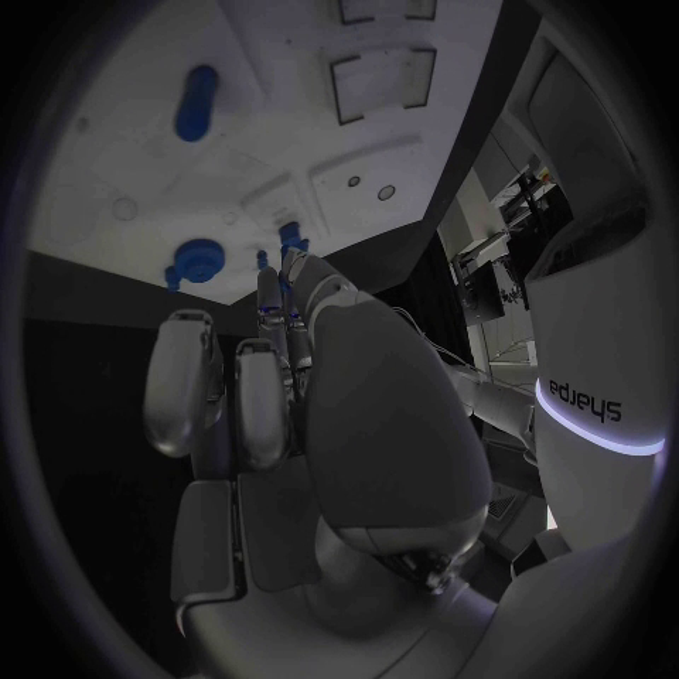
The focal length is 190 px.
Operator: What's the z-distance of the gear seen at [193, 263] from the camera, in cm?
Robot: 17.0 centimeters.
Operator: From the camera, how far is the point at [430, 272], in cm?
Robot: 124.2 centimeters.
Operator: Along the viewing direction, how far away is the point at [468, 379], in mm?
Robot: 508 millimeters.
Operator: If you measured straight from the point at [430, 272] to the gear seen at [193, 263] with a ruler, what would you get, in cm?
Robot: 140.2 centimeters.
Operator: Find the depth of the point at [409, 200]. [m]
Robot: 0.227 meters.
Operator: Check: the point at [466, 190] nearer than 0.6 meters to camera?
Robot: No.
